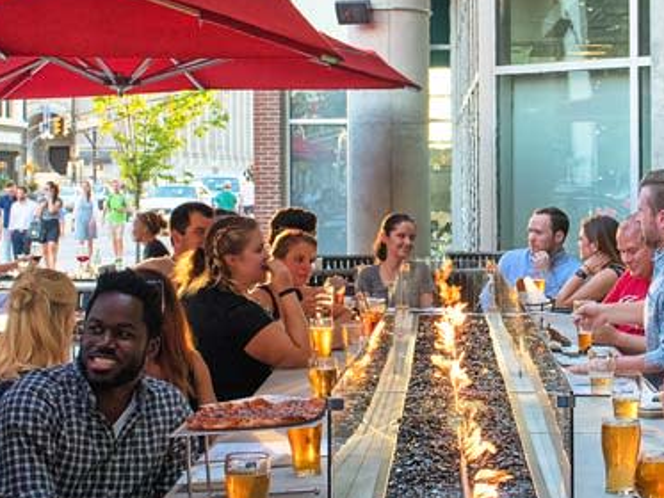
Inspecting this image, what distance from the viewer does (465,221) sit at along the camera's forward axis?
70.3ft

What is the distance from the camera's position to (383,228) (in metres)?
11.3

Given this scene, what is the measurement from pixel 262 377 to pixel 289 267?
147 centimetres

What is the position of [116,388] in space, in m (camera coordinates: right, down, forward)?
(-0.59, 0.38, 4.57)

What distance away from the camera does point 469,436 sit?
13.7 feet

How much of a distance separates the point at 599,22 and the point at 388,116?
215 cm

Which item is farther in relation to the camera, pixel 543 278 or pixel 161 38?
pixel 543 278

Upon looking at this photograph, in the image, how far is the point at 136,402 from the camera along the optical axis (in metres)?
4.62

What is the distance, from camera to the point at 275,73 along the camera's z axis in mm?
9932

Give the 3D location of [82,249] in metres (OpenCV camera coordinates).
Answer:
(-5.29, 0.02, 35.60)

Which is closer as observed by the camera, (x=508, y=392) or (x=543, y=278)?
(x=508, y=392)

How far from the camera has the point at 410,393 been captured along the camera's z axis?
15.2 feet

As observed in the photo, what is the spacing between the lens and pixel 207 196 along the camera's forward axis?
43.7 meters

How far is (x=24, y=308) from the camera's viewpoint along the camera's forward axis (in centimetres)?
591

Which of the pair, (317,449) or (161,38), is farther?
(161,38)

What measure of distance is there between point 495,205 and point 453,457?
12415 millimetres

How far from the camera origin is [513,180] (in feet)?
53.3

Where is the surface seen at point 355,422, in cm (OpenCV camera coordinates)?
(5, 41, 386)

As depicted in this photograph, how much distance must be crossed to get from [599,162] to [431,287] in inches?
240

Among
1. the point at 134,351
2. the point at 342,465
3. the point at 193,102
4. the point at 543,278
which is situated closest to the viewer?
the point at 342,465

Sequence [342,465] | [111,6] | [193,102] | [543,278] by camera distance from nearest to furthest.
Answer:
[342,465] → [111,6] → [543,278] → [193,102]

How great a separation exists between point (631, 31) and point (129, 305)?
1086 cm

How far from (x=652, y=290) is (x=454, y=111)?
19.4 metres
